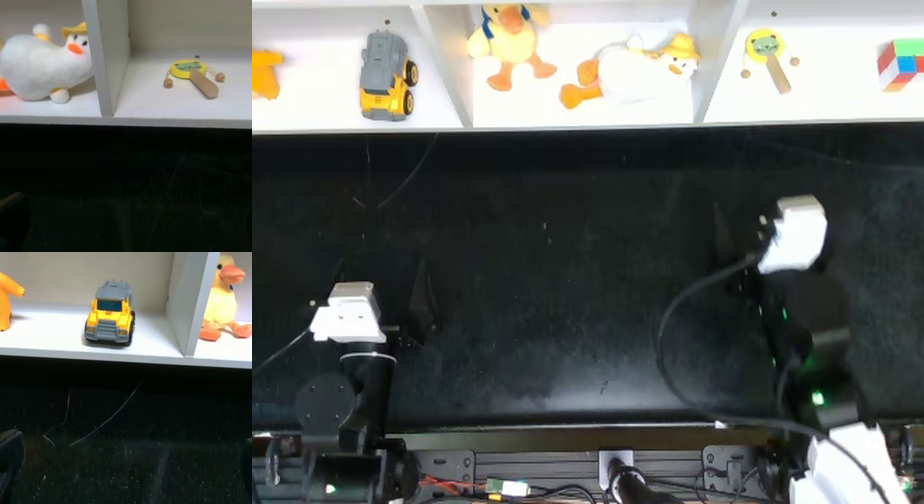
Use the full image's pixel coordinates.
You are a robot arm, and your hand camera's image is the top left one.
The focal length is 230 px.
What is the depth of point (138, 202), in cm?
26.4
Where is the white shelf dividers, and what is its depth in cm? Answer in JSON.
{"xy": [106, 56], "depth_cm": 22.1}
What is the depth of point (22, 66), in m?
0.240
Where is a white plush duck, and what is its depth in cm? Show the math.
Position in the image: (45, 64)
Opposite edges: (28, 35), (30, 100)
Size in pixels = √((30 - 28)² + (100 - 35)²) = 65 px
Physical size ≈ 7.1 cm
Depth = focal length × physical size / size in pixels = 230 × 7.1 / 65 = 25.1 cm
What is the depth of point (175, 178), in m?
0.284
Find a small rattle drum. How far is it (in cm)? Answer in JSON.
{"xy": [194, 76], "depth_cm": 29.0}
